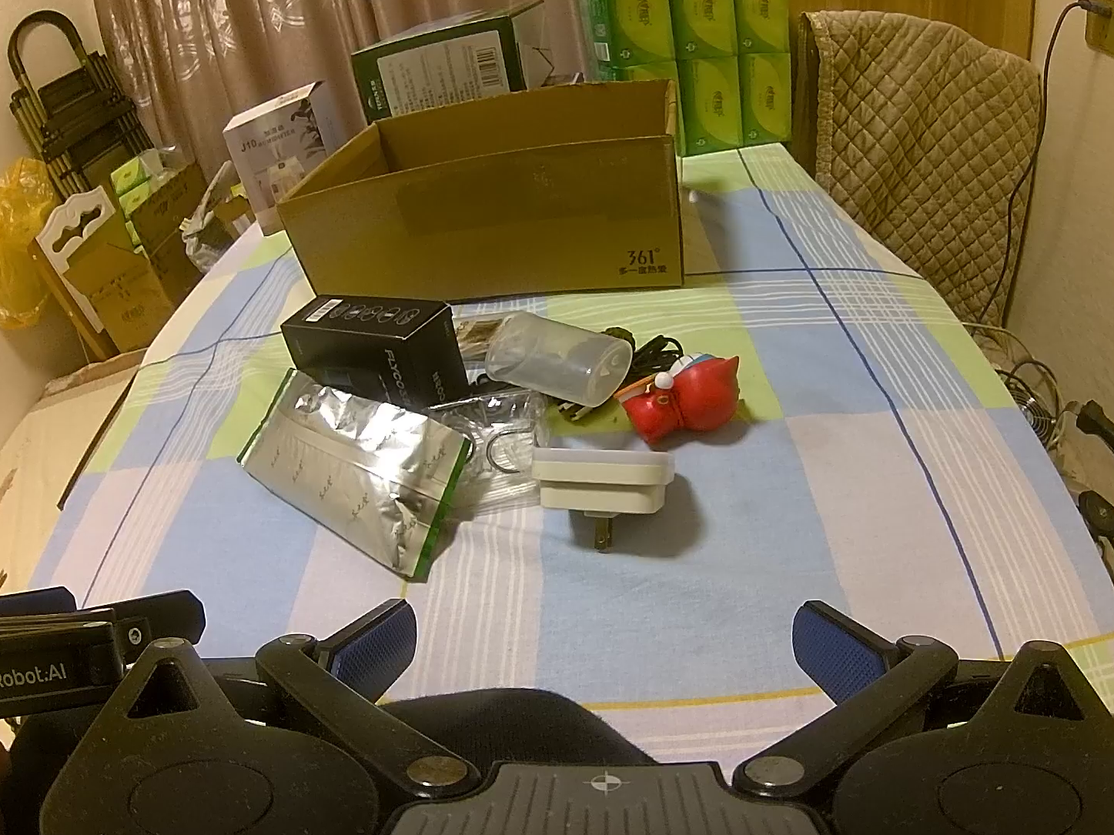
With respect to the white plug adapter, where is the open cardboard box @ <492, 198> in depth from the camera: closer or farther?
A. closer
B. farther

B

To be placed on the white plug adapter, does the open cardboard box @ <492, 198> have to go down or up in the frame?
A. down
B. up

A

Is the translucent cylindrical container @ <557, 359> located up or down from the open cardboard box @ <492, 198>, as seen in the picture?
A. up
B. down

B

